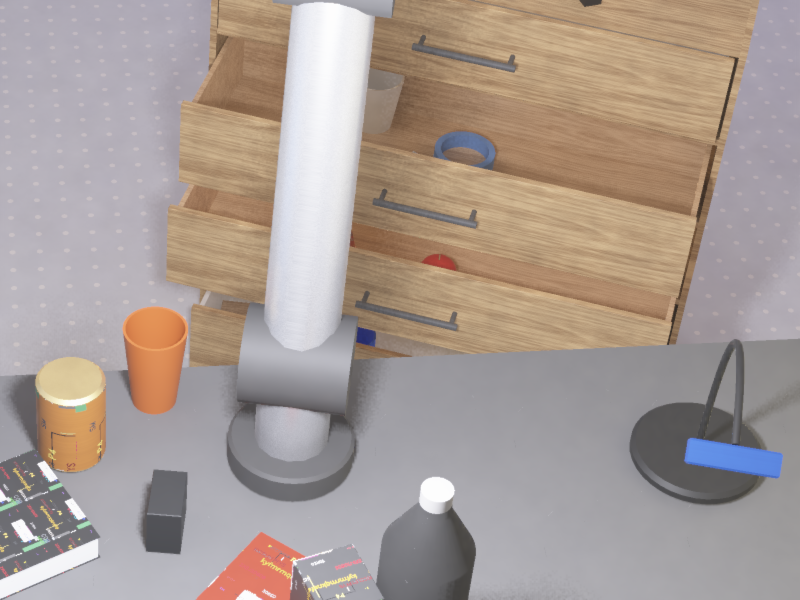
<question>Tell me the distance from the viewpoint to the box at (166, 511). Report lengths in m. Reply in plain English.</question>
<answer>The depth of the box at (166, 511) is 2.17 m.</answer>
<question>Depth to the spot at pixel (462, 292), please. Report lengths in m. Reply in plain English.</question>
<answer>The camera is separated from the spot at pixel (462, 292) by 3.13 m.</answer>
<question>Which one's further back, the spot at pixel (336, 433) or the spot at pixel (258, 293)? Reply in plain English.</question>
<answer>Of the spot at pixel (336, 433) and the spot at pixel (258, 293), the one farther from the camera is the spot at pixel (258, 293).</answer>
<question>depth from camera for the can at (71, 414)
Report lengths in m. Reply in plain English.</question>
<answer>In this image, the depth of the can at (71, 414) is roughly 2.21 m.</answer>
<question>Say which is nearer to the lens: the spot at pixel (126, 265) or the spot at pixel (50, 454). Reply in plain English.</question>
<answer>Comparing the spot at pixel (126, 265) with the spot at pixel (50, 454), the nearer to the camera is the spot at pixel (50, 454).</answer>
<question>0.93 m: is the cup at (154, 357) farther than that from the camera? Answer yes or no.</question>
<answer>Yes.</answer>
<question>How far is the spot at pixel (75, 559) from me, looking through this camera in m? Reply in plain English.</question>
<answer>The distance from the camera to the spot at pixel (75, 559) is 2.17 m.</answer>
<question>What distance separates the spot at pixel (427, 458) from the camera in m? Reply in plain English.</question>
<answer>From the viewpoint of this photo, the spot at pixel (427, 458) is 2.34 m away.</answer>
